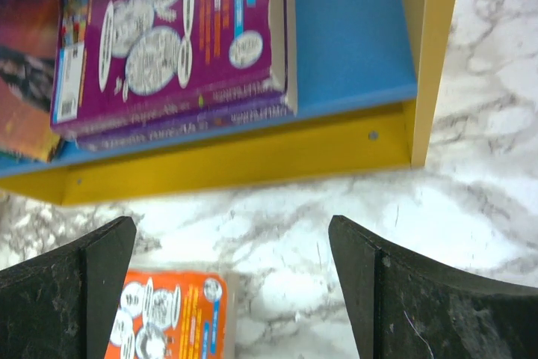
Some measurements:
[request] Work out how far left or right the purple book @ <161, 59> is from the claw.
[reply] My estimate is 5.0 centimetres to the left.
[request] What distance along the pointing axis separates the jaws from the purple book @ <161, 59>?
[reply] 13.1 centimetres or so.
